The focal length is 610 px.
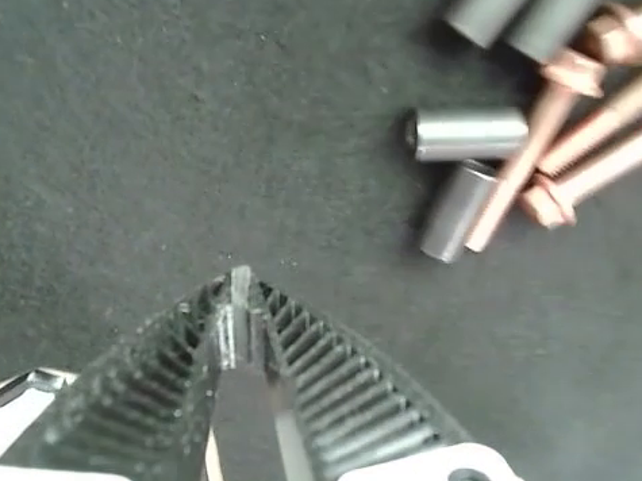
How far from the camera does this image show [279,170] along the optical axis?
0.205 m

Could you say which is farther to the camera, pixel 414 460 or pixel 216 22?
pixel 216 22

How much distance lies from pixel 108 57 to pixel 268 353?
0.117m

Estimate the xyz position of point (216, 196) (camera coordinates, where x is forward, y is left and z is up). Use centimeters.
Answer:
(20.7, 3.5, 1.5)

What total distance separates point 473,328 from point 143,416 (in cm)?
16.8

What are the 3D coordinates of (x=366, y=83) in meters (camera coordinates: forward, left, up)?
(0.194, -0.015, 0.050)

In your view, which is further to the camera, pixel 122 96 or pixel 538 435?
pixel 538 435

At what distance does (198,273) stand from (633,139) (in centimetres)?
15.2

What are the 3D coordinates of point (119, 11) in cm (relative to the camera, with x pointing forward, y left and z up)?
(17.9, 6.0, 6.9)

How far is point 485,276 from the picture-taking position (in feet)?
0.747

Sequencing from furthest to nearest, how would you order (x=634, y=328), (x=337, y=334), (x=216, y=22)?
(x=634, y=328) → (x=216, y=22) → (x=337, y=334)

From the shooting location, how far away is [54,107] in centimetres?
19.0

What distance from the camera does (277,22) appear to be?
0.184m

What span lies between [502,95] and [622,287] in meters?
0.089

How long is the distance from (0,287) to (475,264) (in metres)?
0.170

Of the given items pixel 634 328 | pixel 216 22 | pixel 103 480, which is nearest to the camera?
pixel 103 480

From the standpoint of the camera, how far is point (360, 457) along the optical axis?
87 mm

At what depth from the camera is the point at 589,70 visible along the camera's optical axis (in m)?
0.185

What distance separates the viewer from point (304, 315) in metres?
0.119

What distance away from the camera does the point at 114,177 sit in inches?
7.94

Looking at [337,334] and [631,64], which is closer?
[337,334]

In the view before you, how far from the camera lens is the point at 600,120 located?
0.659ft

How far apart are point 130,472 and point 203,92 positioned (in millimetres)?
134
